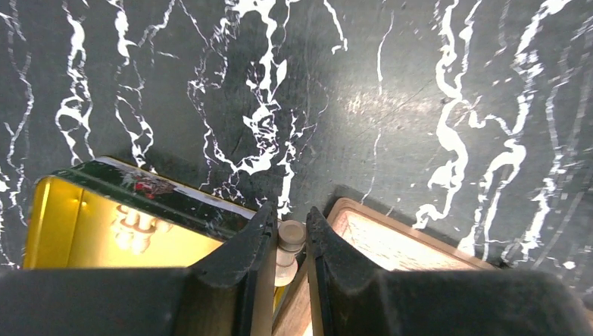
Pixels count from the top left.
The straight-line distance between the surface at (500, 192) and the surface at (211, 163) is 215 mm.
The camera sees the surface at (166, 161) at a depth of 247 mm.
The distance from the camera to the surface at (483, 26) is 215 mm.
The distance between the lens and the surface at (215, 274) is 71 mm.
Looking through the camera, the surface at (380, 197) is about 244 mm away.
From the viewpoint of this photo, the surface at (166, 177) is 250 mm away.
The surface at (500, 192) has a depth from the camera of 239 mm.
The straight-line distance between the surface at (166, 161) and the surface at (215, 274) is 196 mm.
